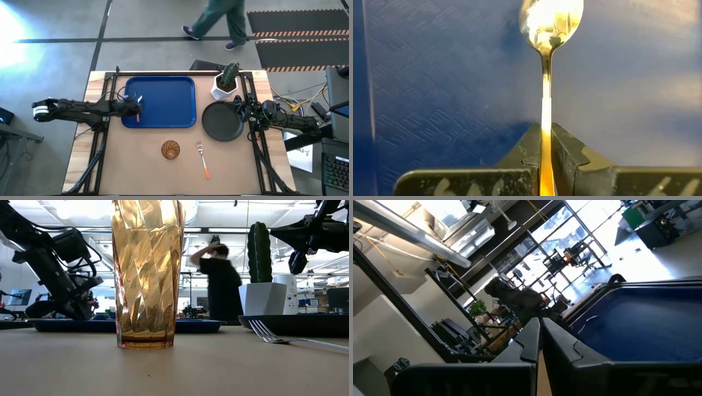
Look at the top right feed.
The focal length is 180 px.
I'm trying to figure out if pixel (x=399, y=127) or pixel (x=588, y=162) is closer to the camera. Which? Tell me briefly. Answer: Depth-wise, of pixel (x=399, y=127) and pixel (x=588, y=162), the nearer is pixel (x=588, y=162).
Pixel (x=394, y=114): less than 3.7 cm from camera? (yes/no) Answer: No
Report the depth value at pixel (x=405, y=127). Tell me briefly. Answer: Along the camera's viewing axis, pixel (x=405, y=127) is 9.4 cm out.
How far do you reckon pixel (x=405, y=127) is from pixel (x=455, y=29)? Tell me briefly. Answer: Measured in 3D, the distance from pixel (x=405, y=127) to pixel (x=455, y=29) is 6.2 cm.
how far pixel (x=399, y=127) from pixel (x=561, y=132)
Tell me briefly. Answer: Going straight from pixel (x=399, y=127) to pixel (x=561, y=132) covers 8.5 cm.
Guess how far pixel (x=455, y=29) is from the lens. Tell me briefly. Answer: Pixel (x=455, y=29) is at a depth of 10.6 cm.
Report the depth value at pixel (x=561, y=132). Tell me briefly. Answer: The z-distance from the camera to pixel (x=561, y=132) is 8.9 cm.
